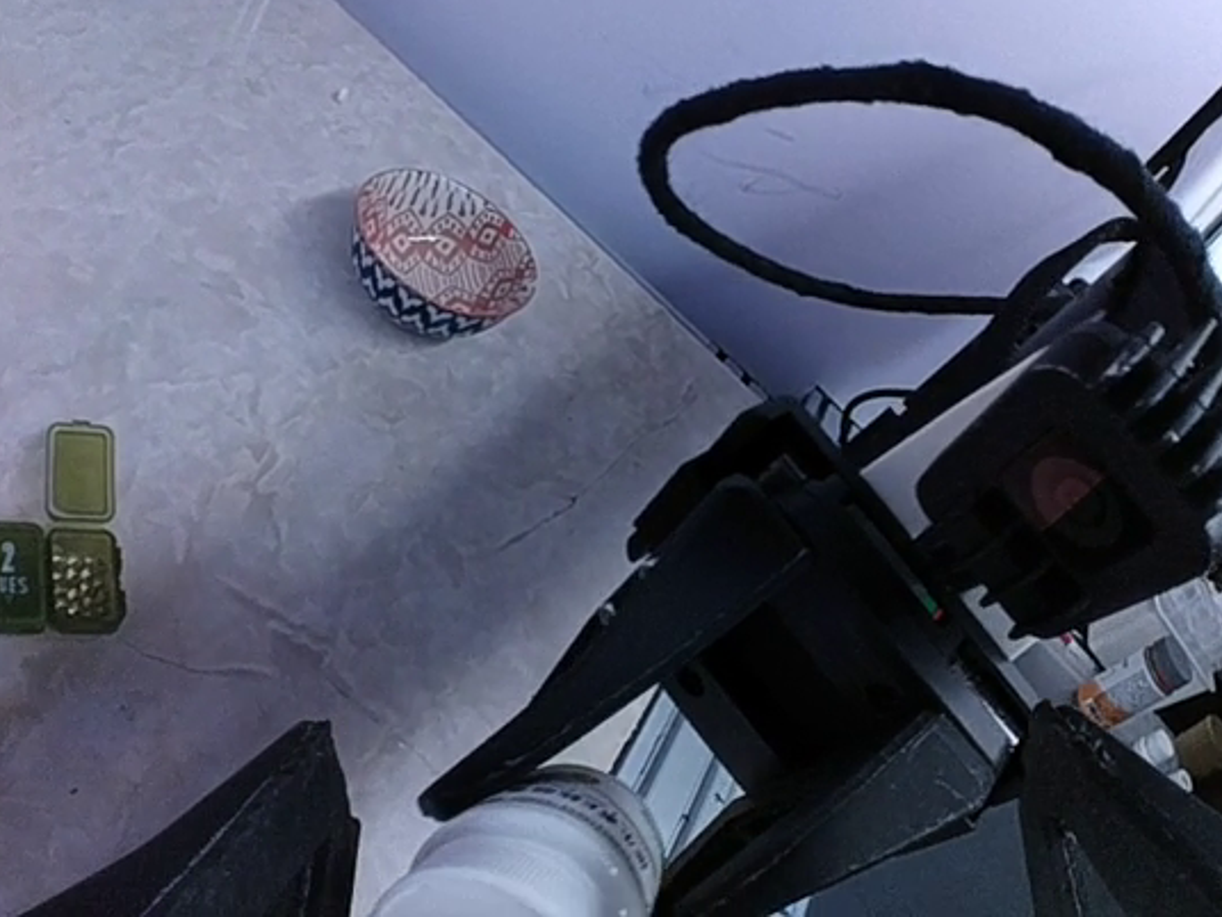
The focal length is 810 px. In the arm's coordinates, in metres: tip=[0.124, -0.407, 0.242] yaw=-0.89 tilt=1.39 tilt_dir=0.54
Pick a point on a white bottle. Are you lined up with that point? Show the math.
White bottle: pixel (564, 847)
Spot straight below the gripper: (606, 808)
Offset right in the picture ≈ -0.010 m
Offset up in the picture ≈ -0.010 m
Picture right, in the arm's axes = (cos(yaw), sin(yaw)) = (cos(-0.89), sin(-0.89)) = (0.629, -0.777)
Picture up, in the arm's axes = (-sin(yaw), cos(yaw)) = (0.777, 0.629)
Move = offset right × picture right + offset up × picture up = -0.010 × (0.629, -0.777) + (-0.010) × (0.777, 0.629) = (-0.014, 0.001) m
Goal = tip + move = (0.124, -0.407) + (-0.014, 0.001) = (0.110, -0.406) m
Length of the move = √((-0.014)² + 0.001²) = 0.014 m
Lined up (within 0.02 m)? 0.014 < 0.02, so yes
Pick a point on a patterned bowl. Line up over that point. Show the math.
Patterned bowl: pixel (441, 261)
Spot straight below the gripper: (606, 808)
Offset right in the picture ≈ -0.024 m
Offset up in the picture ≈ 0.388 m
Picture right, in the arm's axes = (cos(yaw), sin(yaw)) = (cos(-0.89), sin(-0.89)) = (0.629, -0.777)
Picture up, in the arm's axes = (-sin(yaw), cos(yaw)) = (0.777, 0.629)
Move = offset right × picture right + offset up × picture up = -0.024 × (0.629, -0.777) + 0.388 × (0.777, 0.629) = (0.286, 0.263) m
Goal = tip + move = (0.124, -0.407) + (0.286, 0.263) = (0.410, -0.144) m
Length of the move = √(0.286² + 0.263²) = 0.389 m
Lined up before the move (within 0.02 m)? 0.389 ≥ 0.02, so no
